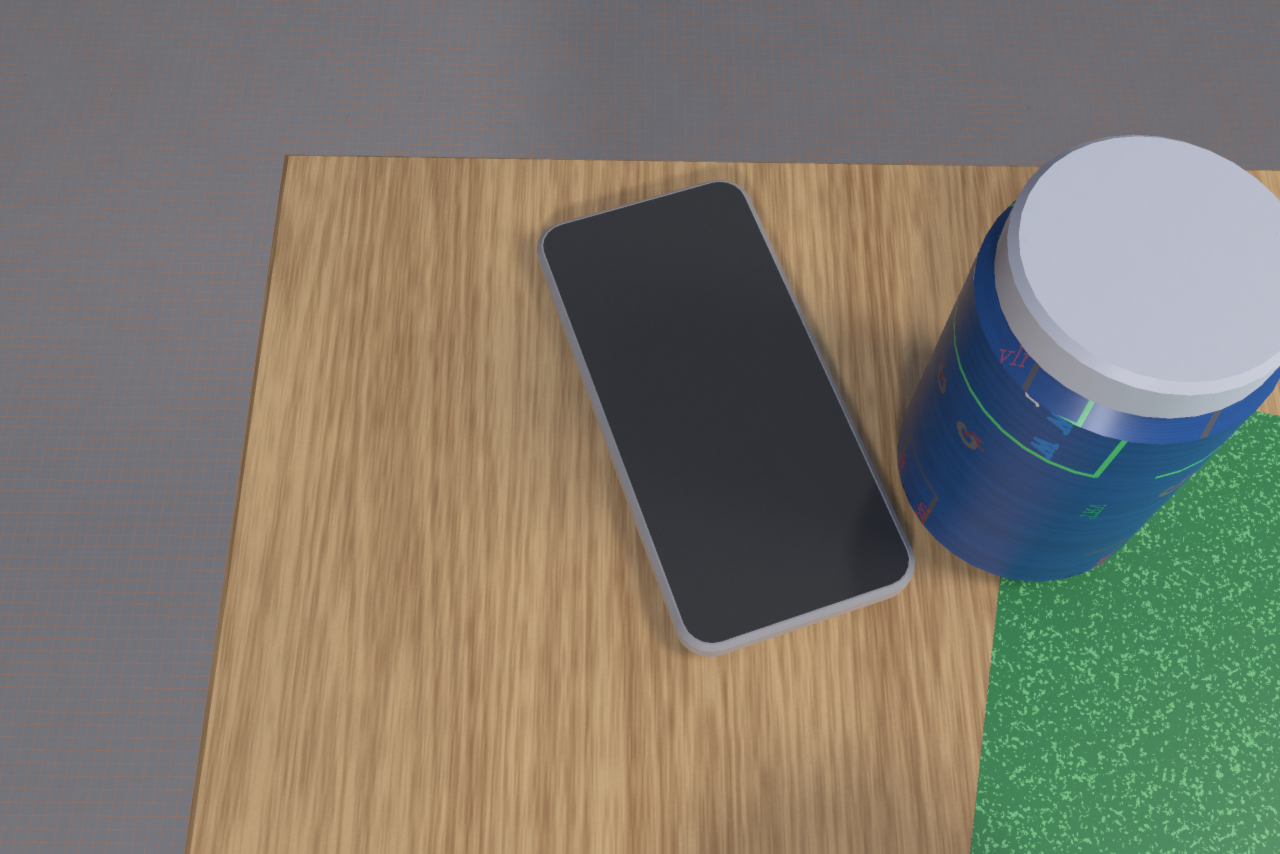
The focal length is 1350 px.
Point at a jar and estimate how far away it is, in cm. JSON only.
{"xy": [1095, 355], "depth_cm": 28.1}
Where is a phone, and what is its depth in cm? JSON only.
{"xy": [721, 419], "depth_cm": 39.5}
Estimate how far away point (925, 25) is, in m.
1.336
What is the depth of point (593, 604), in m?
0.378
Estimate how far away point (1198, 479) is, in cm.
39.8
